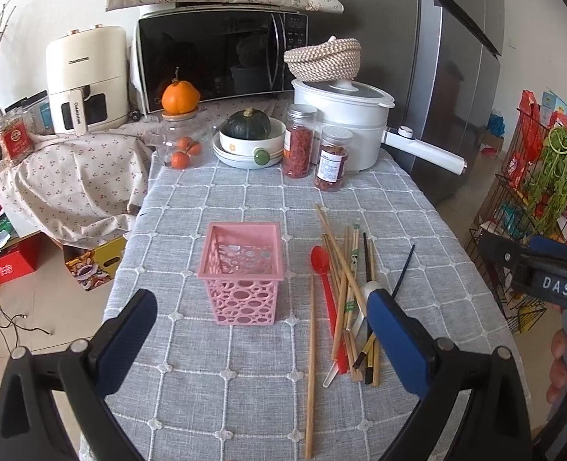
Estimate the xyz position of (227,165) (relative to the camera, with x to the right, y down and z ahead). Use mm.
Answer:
(-125, -147, 540)

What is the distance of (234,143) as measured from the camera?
1.588 feet

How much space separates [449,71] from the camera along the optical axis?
48.0cm

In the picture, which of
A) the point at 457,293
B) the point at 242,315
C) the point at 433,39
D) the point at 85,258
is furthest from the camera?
the point at 85,258

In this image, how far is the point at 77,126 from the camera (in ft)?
1.284

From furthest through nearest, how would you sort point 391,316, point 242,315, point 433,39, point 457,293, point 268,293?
point 433,39 → point 457,293 → point 242,315 → point 268,293 → point 391,316

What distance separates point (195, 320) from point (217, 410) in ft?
0.382

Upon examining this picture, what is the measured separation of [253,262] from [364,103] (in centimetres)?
36.7

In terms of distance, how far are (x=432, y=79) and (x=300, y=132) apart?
0.406 m

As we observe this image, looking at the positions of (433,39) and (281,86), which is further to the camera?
(281,86)

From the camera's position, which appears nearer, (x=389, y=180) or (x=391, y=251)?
(x=391, y=251)

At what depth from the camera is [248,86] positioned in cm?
58.7

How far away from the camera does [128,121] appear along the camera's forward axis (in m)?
0.538

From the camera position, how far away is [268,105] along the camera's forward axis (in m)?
0.673

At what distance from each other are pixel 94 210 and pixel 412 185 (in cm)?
81.3

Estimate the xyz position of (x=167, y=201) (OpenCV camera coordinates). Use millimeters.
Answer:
(-219, -54, 435)

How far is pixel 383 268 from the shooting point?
0.360m

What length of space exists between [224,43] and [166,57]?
0.481ft

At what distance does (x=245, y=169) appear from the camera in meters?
0.529

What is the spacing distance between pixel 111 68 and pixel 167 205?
410 mm

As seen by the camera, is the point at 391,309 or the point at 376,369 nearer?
the point at 391,309

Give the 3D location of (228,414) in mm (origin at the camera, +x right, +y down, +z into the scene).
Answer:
(-50, 189, 200)

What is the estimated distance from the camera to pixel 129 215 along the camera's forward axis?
600mm
